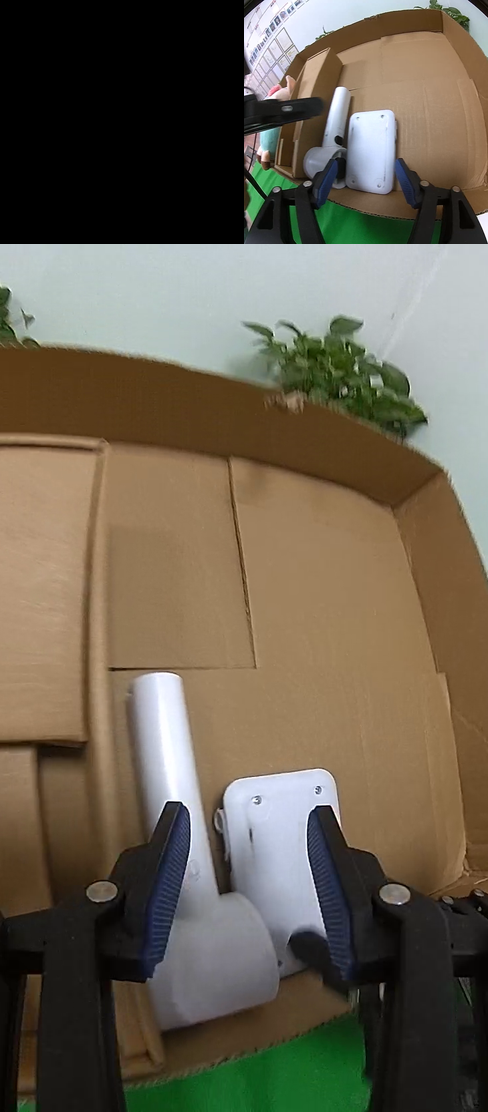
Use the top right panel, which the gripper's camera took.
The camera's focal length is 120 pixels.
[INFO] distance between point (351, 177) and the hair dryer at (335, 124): 7.9 centimeters
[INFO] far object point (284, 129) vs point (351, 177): point (284, 129)
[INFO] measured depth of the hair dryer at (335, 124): 16.7 centimeters
